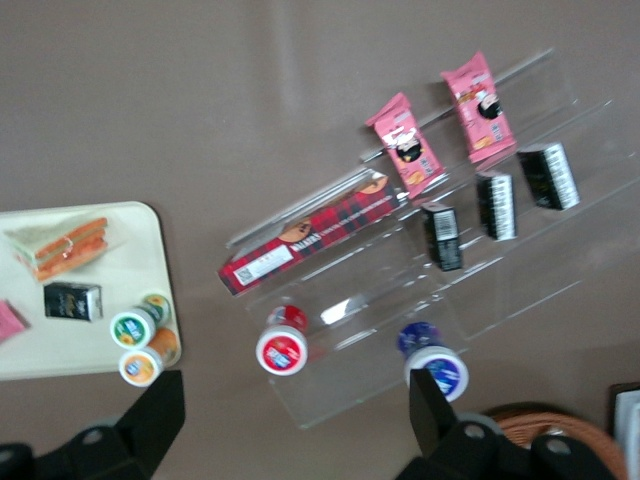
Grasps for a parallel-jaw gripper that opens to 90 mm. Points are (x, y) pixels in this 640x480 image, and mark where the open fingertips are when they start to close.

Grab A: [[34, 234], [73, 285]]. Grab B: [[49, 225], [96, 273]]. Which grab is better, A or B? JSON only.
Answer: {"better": "A", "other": "slips"}

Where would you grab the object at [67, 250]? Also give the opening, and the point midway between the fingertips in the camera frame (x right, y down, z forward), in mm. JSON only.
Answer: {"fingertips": [[39, 233], [72, 285]], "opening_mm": 83, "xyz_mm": [-371, 27, 529]}

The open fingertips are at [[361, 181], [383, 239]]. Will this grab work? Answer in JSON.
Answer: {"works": false, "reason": "off_balance"}

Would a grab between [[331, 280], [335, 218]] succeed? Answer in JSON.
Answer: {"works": false, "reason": "finger_hits_object"}

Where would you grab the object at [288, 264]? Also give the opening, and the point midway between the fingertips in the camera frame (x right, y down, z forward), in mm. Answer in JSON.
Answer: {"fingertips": [[295, 212], [319, 255]], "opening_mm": 64, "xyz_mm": [-21, -8, 497]}

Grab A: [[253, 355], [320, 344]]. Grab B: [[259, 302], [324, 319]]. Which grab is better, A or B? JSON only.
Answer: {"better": "A", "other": "slips"}

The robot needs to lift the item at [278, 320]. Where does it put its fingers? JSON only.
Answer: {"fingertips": [[252, 335], [316, 349]]}

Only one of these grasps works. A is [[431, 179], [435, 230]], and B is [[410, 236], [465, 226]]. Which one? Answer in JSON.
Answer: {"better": "B", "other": "finger_hits_object"}

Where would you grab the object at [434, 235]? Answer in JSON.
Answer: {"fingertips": [[417, 239], [460, 230]]}

